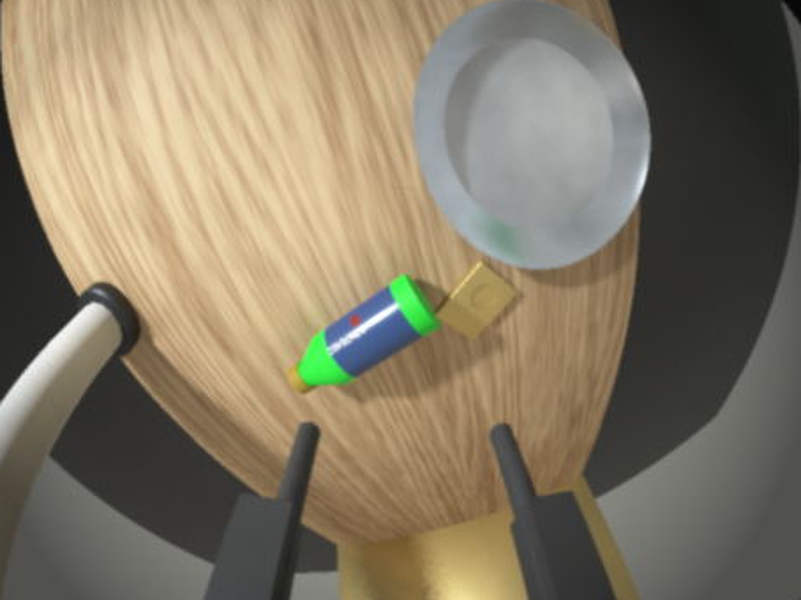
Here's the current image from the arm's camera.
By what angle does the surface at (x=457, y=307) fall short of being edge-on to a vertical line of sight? roughly 89°
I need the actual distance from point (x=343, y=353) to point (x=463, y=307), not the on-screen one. roughly 12 centimetres
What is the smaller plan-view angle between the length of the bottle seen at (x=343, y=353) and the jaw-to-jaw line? roughly 36°
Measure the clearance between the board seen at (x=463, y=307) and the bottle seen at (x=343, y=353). roughly 1 centimetre
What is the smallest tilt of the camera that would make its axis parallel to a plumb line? roughly 30°
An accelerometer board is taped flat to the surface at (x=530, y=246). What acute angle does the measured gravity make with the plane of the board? roughly 48°
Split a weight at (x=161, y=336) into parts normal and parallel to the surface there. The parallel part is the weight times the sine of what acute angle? roughly 0°
